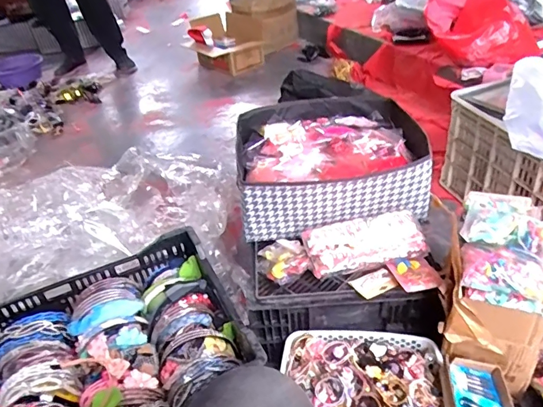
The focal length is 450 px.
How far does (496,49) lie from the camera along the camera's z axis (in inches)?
62.92

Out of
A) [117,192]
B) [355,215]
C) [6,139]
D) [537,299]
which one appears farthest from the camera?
[6,139]

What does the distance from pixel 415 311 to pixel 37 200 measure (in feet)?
3.319

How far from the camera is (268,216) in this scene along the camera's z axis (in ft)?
3.128

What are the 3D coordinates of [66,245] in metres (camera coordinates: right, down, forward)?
(-0.505, 0.104, 1.103)

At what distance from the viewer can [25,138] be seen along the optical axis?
2.047 m

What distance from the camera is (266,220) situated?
962 millimetres

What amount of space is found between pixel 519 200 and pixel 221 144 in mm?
1172

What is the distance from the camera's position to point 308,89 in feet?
5.737

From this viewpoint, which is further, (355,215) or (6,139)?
(6,139)

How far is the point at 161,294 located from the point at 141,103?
165.2 cm

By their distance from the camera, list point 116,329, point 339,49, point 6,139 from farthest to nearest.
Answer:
point 339,49, point 6,139, point 116,329

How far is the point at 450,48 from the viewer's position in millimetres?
1615

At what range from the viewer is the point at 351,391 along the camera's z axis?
0.797 meters

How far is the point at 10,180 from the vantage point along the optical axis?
1.741m

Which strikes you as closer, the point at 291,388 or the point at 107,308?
the point at 291,388

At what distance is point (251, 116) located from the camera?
113.5 cm

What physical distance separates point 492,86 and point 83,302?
119.3 cm

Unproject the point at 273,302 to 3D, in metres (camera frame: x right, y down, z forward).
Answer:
(0.004, 0.196, 0.886)

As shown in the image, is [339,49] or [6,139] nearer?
[6,139]

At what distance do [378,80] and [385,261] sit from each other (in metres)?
1.377

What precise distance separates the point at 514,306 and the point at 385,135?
0.458 meters

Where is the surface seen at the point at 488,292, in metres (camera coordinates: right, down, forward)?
(0.368, 0.151, 0.759)
